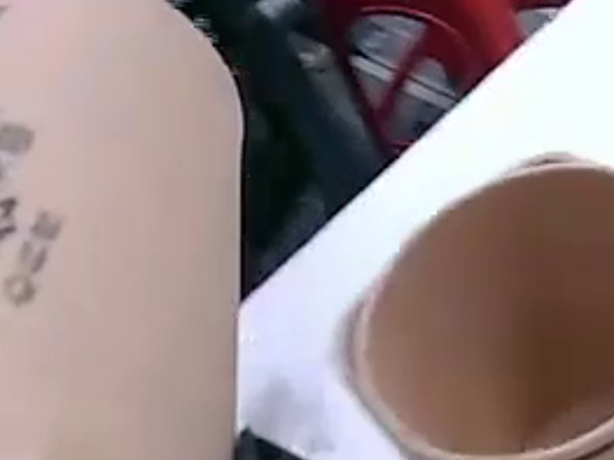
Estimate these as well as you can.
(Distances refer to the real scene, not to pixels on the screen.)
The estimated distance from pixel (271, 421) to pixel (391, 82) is 116.8 centimeters.
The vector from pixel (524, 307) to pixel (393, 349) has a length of 3.9 centimeters.
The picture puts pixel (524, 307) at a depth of 26.3 centimeters.
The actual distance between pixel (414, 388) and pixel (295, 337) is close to 24.9 centimeters.
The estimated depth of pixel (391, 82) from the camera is 158.5 centimeters.
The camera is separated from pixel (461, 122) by 53.1 centimeters.
